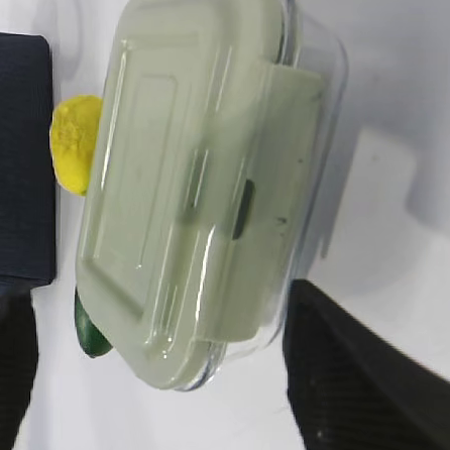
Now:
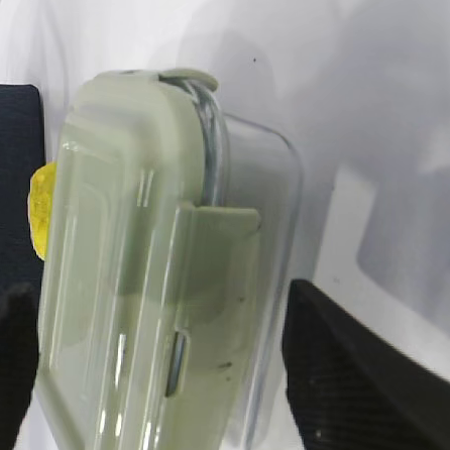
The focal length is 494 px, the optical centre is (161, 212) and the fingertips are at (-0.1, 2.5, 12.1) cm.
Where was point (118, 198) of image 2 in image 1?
[190, 74]
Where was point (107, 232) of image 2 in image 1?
[174, 111]
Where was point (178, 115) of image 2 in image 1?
out of view
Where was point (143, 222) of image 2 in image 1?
[219, 92]
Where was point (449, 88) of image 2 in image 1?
out of view
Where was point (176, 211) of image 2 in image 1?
[256, 67]
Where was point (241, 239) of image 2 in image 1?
[305, 101]
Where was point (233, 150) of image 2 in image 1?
[301, 29]
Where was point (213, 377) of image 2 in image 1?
[272, 228]
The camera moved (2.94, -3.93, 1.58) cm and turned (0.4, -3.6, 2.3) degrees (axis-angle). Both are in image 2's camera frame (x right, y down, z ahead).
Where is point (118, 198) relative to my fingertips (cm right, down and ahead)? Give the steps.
Match in image 1: (190, 74)
Lens distortion: small
Without the rotation = (190, 74) rotated by (-0.4, 3.6, -2.3) degrees = (216, 75)
Parallax in y = 75 - 198 = -123 px
Pixels from centre = 75 - 212 = -137 px
Depth = (focal length × move down - pixels from centre × move ahead) / parallax = (494 × (-3.93) - (-137) × 1.58) / (-123) = (-1941.42 - (-216.46)) / (-123) = -1724.96 / (-123) = 14.0 cm
Right of the camera = (x - centre x) × depth / focal length = (118 - 161) × 14.0 / 494 = -1.2 cm
Down from the camera = (y - centre y) × depth / focal length = (198 - 212) × 14.0 / 494 = -0.4 cm
From the fingertips = (right, down, depth) - fingertips = (-1.2, -0.4, 14.0) - (-0.1, 2.5, 12.1) = (-1.1, -2.9, 1.9) cm
Between the fingers? no
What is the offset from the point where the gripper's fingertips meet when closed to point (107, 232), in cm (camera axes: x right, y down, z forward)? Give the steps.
Match in image 1: (174, 111)
Lens distortion: small
Without the rotation = (174, 111) rotated by (-0.4, 3.6, -2.3) degrees = (201, 113)
Parallax in y = 113 - 232 = -119 px
Pixels from centre = 113 - 212 = -99 px
Depth = (focal length × move down - pixels from centre × move ahead) / parallax = (494 × (-3.93) - (-99) × 1.58) / (-119) = (-1941.42 - (-156.42)) / (-119) = -1785 / (-119) = 15.0 cm
Right of the camera = (x - centre x) × depth / focal length = (107 - 161) × 15.0 / 494 = -1.6 cm
Down from the camera = (y - centre y) × depth / focal length = (232 - 212) × 15.0 / 494 = 0.6 cm
From the fingertips = (right, down, depth) - fingertips = (-1.6, 0.6, 15.0) - (-0.1, 2.5, 12.1) = (-1.5, -1.9, 2.9) cm
Between the fingers? no
